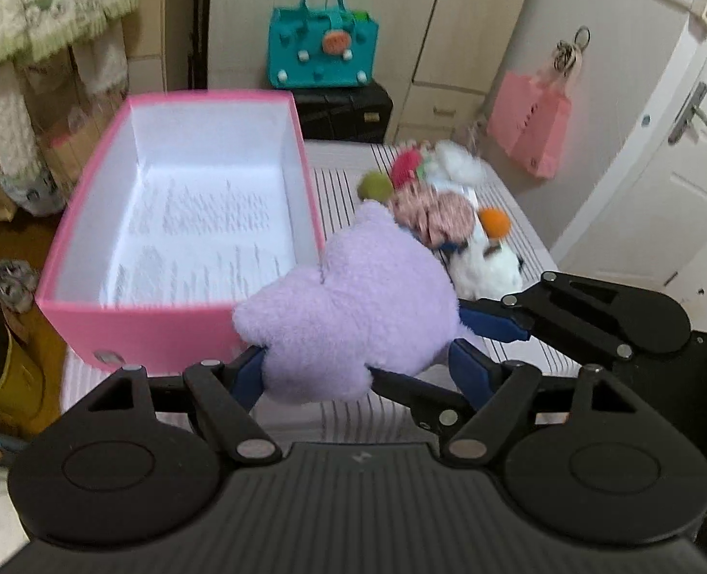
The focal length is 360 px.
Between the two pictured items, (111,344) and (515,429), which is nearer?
(515,429)

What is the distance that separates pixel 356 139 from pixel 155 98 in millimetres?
760

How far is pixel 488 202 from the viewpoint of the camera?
51.1 cm

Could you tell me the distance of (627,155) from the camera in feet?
2.32

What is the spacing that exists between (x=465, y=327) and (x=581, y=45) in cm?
110.4

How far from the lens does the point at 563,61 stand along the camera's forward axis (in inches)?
30.84

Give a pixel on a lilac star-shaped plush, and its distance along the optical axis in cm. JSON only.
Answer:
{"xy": [351, 315], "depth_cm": 14.6}

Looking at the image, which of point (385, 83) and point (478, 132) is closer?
point (385, 83)

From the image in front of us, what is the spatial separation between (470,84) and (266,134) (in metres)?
1.10

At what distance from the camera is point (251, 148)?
416 mm

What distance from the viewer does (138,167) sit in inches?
15.22

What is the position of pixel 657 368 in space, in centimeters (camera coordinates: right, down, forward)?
(13.2, 3.9, 11.3)

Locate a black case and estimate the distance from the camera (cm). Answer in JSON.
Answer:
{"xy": [346, 112], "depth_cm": 93.0}

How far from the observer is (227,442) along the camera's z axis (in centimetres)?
6.3

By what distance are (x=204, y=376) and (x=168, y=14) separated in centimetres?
126.4

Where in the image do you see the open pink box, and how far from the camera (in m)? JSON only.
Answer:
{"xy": [182, 330], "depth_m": 0.212}

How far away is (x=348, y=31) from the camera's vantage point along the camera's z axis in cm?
77.2

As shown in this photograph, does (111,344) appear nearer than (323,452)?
No

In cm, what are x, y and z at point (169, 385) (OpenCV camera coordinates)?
(-5.2, 2.9, 9.1)

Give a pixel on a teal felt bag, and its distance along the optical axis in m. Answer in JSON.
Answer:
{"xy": [322, 44], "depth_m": 0.770}

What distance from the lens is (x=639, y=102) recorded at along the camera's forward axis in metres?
0.60
